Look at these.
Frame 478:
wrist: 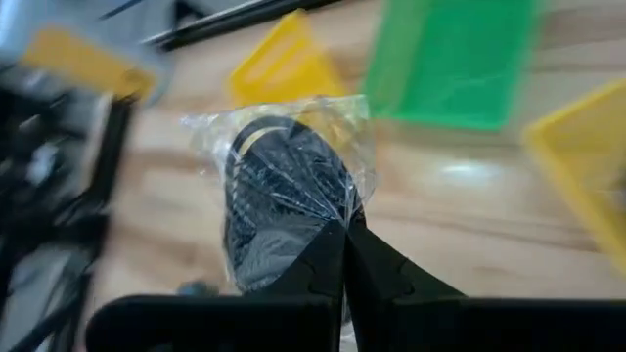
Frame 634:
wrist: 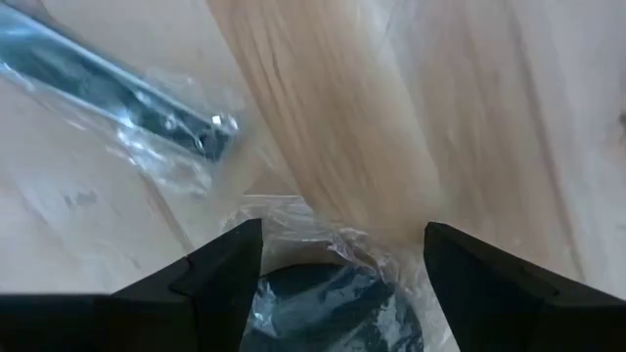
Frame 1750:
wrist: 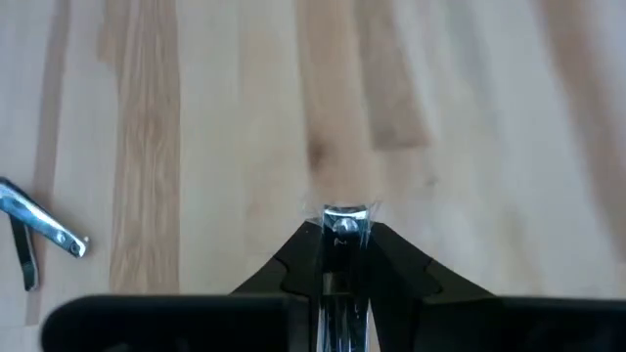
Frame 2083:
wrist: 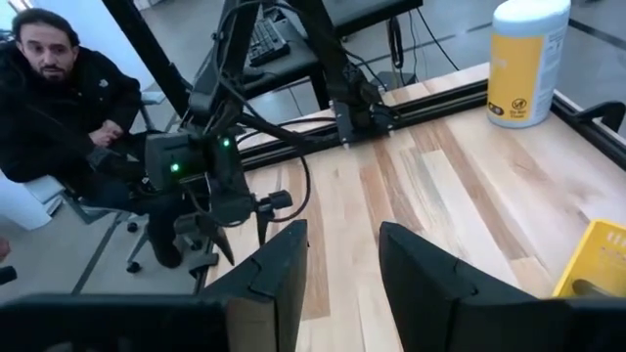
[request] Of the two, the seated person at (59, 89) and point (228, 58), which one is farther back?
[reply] the seated person at (59, 89)
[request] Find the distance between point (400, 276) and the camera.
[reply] approx. 84 millimetres
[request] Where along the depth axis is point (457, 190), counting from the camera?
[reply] approx. 568 millimetres
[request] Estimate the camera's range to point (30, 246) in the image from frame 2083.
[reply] approx. 2492 millimetres
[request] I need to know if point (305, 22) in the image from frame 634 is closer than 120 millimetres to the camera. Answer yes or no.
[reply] yes
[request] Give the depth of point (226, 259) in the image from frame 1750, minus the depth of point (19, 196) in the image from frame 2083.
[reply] -2373 millimetres
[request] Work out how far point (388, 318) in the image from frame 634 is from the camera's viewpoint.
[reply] approx. 114 millimetres
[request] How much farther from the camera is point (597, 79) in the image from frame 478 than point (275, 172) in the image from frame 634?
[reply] 123 millimetres
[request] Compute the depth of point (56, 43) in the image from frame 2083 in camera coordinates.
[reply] approx. 1216 millimetres
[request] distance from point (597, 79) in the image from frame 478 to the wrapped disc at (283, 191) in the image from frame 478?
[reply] approx. 248 millimetres
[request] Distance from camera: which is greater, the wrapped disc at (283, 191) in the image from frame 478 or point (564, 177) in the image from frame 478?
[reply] point (564, 177) in the image from frame 478
